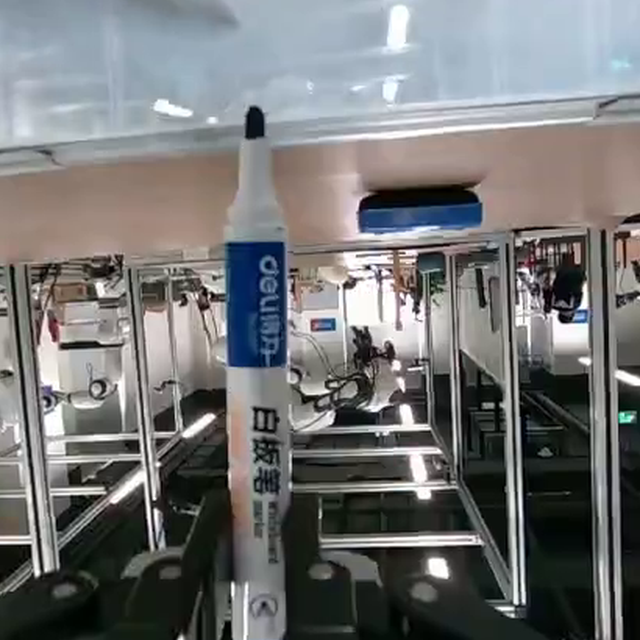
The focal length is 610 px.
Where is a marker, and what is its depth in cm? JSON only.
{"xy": [256, 231], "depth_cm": 13.1}
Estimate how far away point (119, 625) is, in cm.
8.6
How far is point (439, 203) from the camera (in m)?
0.537
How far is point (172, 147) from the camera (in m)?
0.250
